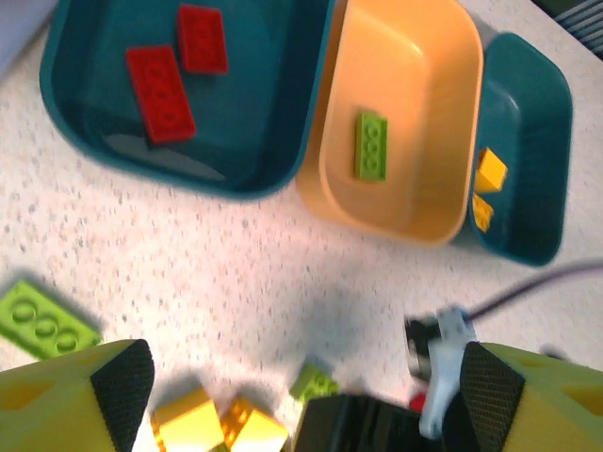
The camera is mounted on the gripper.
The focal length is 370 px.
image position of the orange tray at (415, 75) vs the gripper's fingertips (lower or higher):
higher
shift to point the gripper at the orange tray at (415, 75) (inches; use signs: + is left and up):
[-4.7, 1.4]
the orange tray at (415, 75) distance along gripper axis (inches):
14.7
